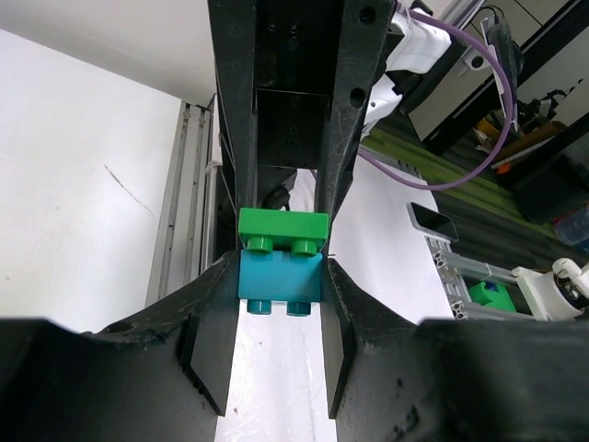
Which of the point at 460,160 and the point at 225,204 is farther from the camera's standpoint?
the point at 460,160

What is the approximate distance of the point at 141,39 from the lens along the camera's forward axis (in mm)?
614

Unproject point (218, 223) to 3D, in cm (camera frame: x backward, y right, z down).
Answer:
(-52.8, -11.1, -0.2)

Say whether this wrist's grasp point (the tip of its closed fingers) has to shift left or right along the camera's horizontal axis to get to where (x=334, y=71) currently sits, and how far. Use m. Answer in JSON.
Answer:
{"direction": "right", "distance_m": 0.024}

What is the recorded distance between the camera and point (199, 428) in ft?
0.28

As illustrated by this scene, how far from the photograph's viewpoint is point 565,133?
3.69 metres

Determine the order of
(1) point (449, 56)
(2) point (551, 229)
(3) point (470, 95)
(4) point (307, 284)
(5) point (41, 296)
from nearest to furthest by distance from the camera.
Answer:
(4) point (307, 284) < (5) point (41, 296) < (1) point (449, 56) < (3) point (470, 95) < (2) point (551, 229)

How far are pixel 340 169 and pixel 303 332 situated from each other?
0.39 m

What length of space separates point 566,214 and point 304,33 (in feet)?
15.73

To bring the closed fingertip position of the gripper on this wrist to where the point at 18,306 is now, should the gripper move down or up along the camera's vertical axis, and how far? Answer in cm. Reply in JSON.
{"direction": "down", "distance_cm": 6.4}

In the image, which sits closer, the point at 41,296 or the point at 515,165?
the point at 41,296

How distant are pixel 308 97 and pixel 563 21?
134.25 inches

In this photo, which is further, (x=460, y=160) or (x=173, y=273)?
(x=460, y=160)

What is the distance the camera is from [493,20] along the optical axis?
0.66 m

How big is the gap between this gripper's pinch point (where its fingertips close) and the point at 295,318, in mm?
386

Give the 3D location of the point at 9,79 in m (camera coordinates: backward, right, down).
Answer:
(-0.496, -0.395, -0.201)

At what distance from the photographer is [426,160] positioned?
3.37 metres

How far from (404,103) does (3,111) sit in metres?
0.54

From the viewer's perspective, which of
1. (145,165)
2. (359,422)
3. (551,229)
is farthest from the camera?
(551,229)

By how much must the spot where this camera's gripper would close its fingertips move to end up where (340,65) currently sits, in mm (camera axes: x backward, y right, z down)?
(-11, 27, -87)

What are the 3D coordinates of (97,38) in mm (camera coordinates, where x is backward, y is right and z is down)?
(-607, -335, -316)

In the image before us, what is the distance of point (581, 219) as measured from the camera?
3.89 m

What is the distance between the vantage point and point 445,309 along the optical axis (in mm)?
713

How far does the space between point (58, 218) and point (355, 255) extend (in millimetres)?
466

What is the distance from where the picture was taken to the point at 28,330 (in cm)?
3.5

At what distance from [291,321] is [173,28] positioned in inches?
20.41

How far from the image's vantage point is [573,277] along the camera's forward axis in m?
0.84
